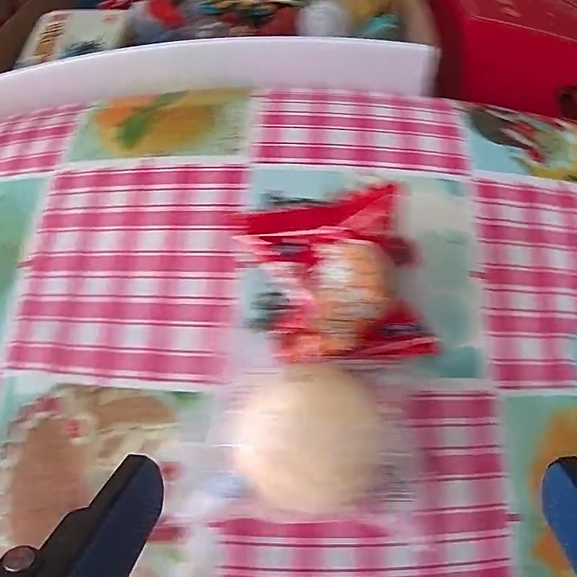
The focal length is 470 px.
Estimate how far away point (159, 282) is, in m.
0.223
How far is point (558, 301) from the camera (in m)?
0.241
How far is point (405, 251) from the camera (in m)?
0.241
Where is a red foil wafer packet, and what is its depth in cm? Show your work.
Pixel: (336, 254)
Endpoints: (317, 203), (355, 359)
Size in pixels = √((355 - 317)² + (359 - 203)²) = 161 px
Physical size ≈ 6.8 cm
Distance from the camera = focal length × physical size / size in pixels = 470 × 6.8 / 161 = 19.9 cm
